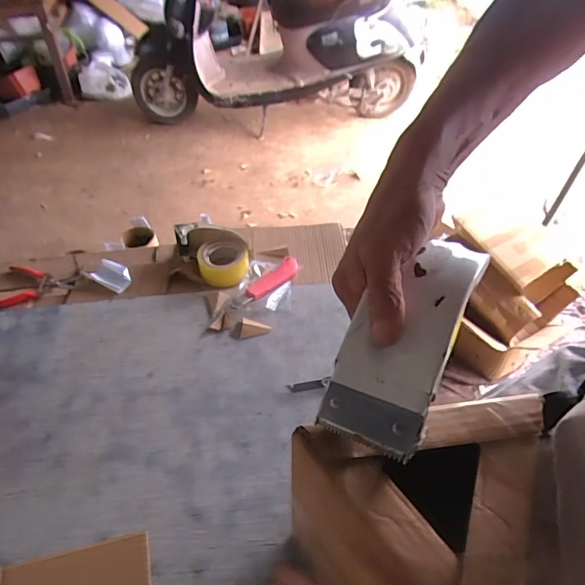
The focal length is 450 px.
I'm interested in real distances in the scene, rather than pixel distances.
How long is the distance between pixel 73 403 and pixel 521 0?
0.74m

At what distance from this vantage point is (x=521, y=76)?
34.2 cm

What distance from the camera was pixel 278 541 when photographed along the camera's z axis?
0.57m

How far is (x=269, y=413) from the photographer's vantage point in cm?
69.9

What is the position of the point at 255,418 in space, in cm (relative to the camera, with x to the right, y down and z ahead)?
(-6.0, 20.4, 69.4)

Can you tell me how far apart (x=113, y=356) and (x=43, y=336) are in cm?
15.1

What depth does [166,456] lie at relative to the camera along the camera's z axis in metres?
0.65

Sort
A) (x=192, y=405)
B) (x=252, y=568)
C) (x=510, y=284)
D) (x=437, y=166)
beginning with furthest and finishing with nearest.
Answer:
(x=510, y=284), (x=192, y=405), (x=252, y=568), (x=437, y=166)

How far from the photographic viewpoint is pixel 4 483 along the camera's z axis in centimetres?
60.6

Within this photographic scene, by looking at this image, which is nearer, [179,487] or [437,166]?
[437,166]

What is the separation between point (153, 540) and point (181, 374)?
10.51 inches

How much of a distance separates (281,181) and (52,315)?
1.89 m

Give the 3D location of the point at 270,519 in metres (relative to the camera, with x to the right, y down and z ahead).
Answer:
(-0.031, 0.316, 0.587)

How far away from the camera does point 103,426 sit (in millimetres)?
672

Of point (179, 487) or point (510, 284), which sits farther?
point (510, 284)

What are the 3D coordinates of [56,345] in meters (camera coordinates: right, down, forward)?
(-0.432, 0.097, 0.780)

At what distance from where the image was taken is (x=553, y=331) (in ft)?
4.89

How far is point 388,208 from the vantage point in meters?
0.30

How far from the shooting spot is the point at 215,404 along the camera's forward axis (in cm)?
71.1

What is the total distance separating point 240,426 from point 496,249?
1127 millimetres

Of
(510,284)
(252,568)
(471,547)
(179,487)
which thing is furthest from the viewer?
(510,284)

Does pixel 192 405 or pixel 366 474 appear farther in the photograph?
pixel 192 405

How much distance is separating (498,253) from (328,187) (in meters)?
1.18
